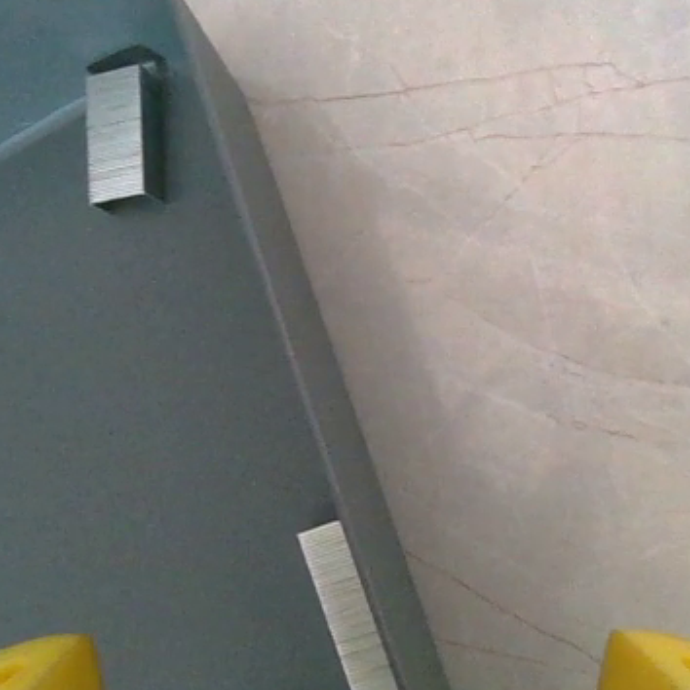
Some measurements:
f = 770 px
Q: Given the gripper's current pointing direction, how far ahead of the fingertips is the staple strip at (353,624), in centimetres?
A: 4 cm
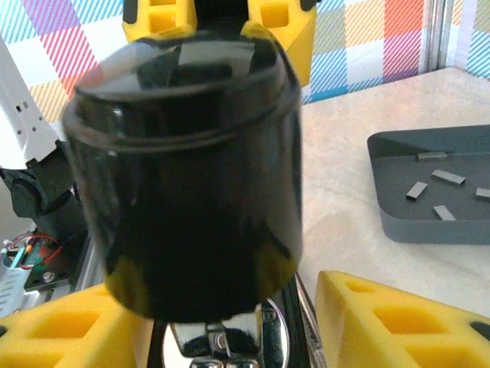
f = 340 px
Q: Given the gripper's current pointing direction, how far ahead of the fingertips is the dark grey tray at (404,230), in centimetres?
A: 22 cm
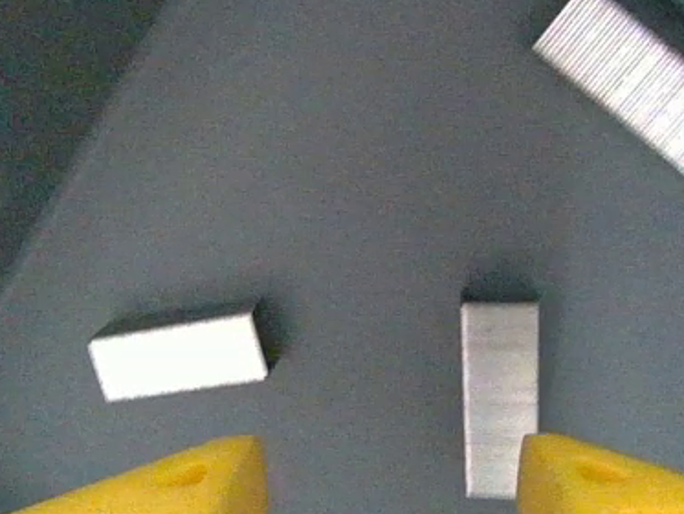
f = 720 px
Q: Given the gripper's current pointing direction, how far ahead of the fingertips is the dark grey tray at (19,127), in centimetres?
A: 3 cm
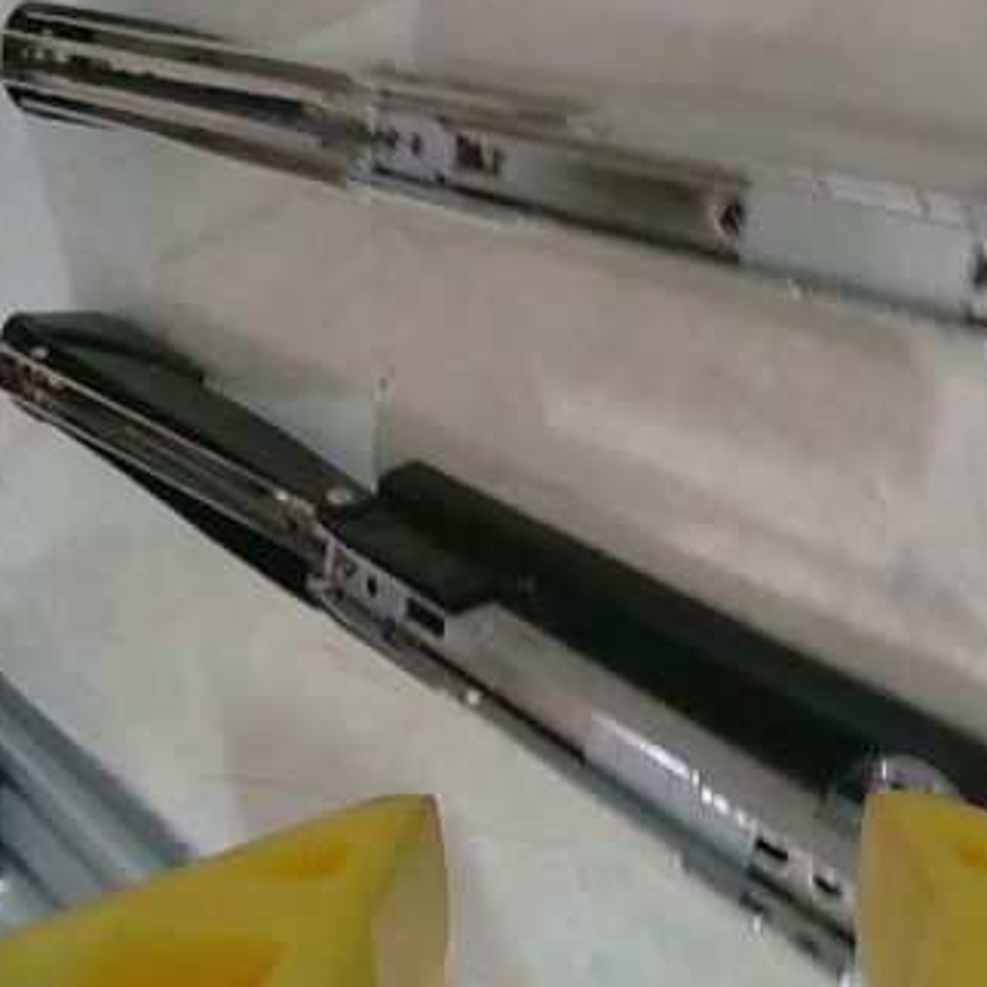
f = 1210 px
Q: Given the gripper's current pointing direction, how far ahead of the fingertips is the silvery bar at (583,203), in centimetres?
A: 12 cm
